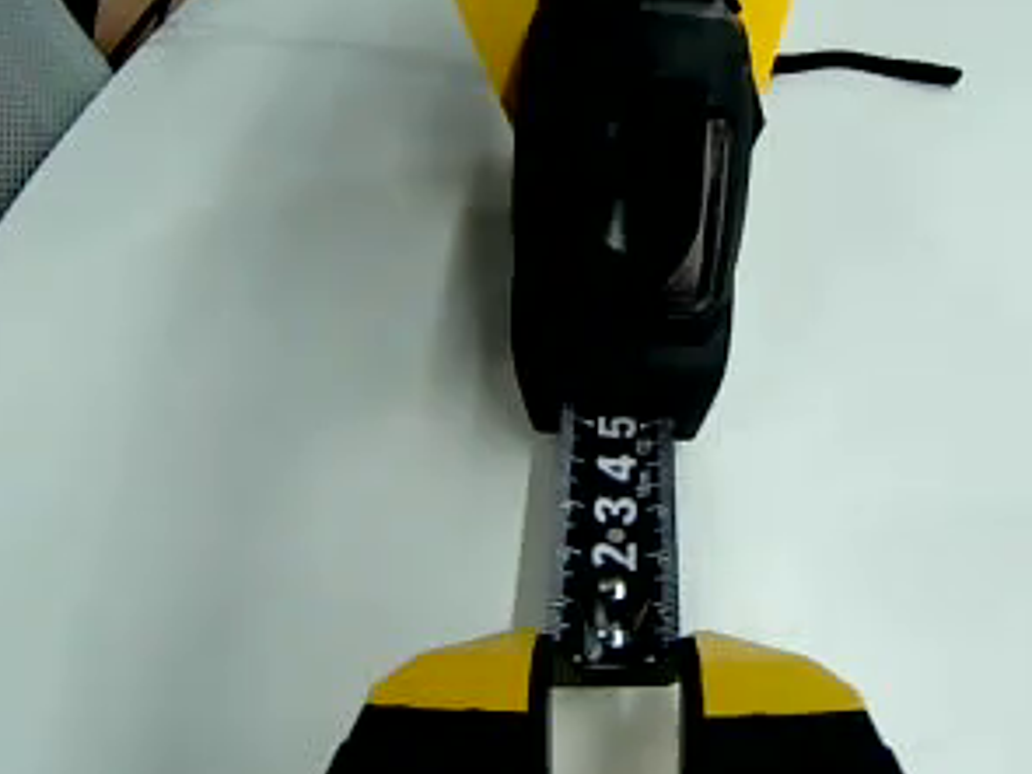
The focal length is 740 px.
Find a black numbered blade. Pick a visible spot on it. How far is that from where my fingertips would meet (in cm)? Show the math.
Where the fingertips would meet: at (646, 628), depth ≈ 12.5 cm
Black numbered blade: at (617, 621), depth ≈ 11.9 cm
Forward = object depth − fingertip depth = 11.9 − 12.5 = -0.6 cm
Right of the fingertips ≈ -0.5 cm
Down from the fingertips ≈ -0.4 cm
Straight-line distance = √(forward² + right² + down²) = √((-0.6)² + (-0.5)² + (-0.4)²) = 0.9 cm
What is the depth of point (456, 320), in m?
0.185
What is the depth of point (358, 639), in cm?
12.9
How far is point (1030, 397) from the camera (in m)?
0.179
